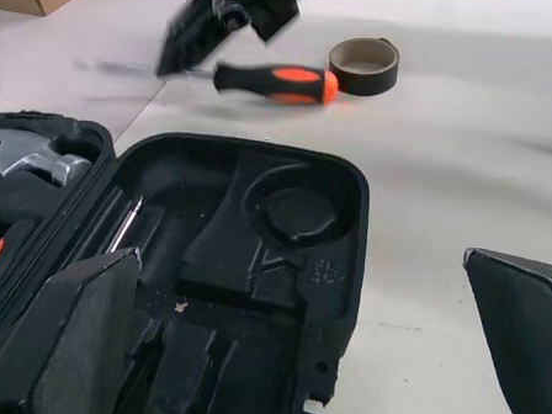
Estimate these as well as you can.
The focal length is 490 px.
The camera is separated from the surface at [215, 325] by 23 cm.
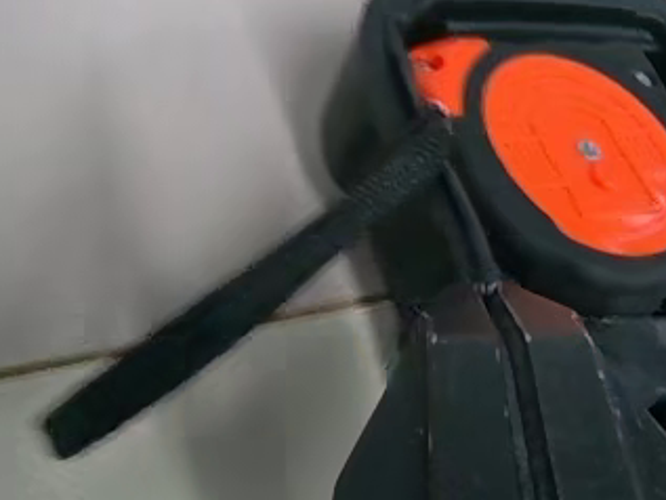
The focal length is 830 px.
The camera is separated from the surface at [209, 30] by 19 cm.
